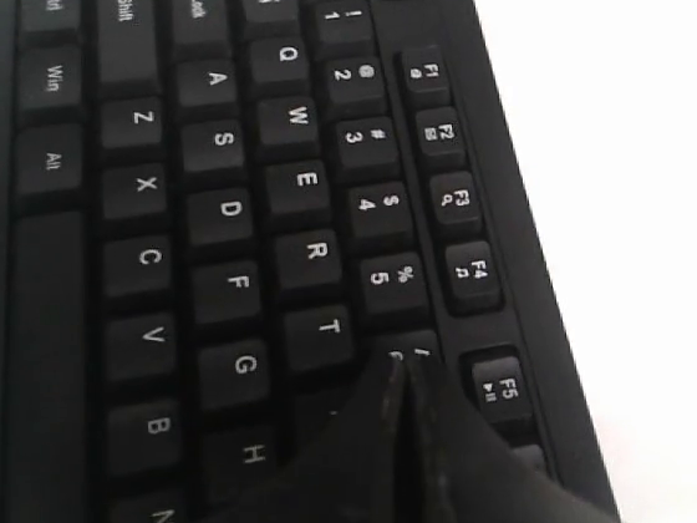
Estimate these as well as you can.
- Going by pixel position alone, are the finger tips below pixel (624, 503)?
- No.
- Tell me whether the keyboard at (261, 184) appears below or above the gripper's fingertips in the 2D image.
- The keyboard at (261, 184) appears above the gripper's fingertips in the 2D image.
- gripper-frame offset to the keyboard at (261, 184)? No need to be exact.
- 1in left, 2in up and 2in forward in the hand's frame.
